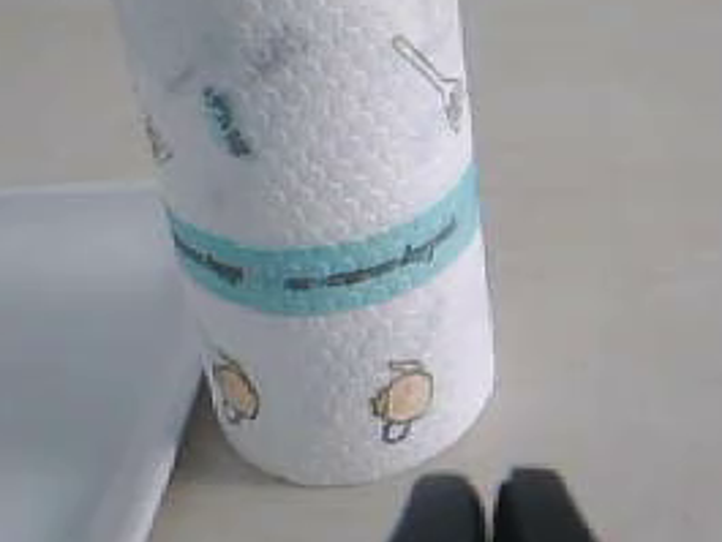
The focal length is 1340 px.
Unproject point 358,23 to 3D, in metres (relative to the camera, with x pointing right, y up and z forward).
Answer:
(-0.001, 0.054, 0.294)

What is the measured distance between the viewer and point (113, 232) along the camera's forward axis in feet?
1.574

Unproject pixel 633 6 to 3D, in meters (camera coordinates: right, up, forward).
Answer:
(0.118, 0.115, 0.570)

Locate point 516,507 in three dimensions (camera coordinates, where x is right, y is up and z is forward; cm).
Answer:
(1.3, -1.9, 10.9)

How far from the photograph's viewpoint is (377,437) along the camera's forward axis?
0.358 meters

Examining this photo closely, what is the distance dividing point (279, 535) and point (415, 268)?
82mm

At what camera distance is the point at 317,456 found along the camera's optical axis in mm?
363

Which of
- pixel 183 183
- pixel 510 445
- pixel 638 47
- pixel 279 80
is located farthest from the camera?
pixel 638 47

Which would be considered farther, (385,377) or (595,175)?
(595,175)

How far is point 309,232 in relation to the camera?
0.322 m

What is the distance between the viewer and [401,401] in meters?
0.355

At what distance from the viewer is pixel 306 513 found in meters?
0.364

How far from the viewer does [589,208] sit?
17.88 inches

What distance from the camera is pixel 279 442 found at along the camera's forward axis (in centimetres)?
36.5

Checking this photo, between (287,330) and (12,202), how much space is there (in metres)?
0.198

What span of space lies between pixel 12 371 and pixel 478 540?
34.5 centimetres

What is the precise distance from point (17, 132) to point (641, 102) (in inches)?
9.84

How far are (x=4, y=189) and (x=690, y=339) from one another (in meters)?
0.259

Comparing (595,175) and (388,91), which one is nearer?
(388,91)

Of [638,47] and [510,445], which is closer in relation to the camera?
[510,445]

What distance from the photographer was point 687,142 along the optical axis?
477 millimetres

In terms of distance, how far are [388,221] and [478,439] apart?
3.20 inches

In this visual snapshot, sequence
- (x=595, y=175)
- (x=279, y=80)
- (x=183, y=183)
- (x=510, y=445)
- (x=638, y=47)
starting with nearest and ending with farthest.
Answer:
(x=279, y=80) → (x=183, y=183) → (x=510, y=445) → (x=595, y=175) → (x=638, y=47)
